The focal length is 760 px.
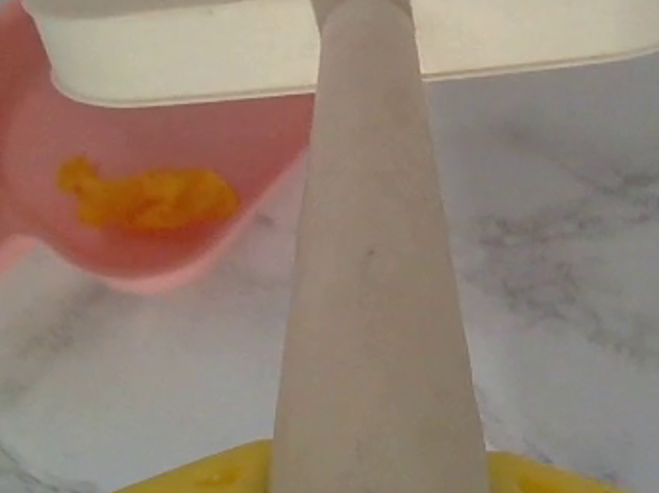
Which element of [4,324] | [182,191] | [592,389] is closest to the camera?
[592,389]

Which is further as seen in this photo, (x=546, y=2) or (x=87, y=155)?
(x=87, y=155)

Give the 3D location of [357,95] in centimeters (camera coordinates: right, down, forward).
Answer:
(0.5, -2.5, 12.5)

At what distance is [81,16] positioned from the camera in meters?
0.161

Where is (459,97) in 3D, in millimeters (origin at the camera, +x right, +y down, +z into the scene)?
(52, -59, 296)

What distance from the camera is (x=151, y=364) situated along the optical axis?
299 millimetres

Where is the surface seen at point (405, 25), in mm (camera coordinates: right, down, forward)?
(15, -44, 149)

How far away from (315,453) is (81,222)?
233 millimetres

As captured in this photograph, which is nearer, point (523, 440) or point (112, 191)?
point (523, 440)

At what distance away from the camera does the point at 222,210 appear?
290 mm

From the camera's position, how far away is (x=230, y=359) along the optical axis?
0.962ft

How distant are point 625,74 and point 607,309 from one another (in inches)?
3.63

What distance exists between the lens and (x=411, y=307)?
0.297 ft

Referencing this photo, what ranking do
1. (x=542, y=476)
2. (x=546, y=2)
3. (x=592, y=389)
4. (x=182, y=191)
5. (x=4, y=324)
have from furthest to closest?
(x=4, y=324) > (x=182, y=191) > (x=592, y=389) > (x=546, y=2) > (x=542, y=476)

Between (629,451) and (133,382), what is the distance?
7.19 inches

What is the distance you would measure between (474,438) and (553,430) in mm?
198

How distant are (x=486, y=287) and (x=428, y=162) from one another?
0.172 metres

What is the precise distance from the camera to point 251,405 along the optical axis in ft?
0.945

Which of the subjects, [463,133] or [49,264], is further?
[49,264]

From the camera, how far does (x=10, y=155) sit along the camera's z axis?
304 millimetres

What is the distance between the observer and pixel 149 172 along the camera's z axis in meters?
0.301

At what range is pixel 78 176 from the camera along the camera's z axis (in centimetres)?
30.1

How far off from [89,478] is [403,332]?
9.49 inches
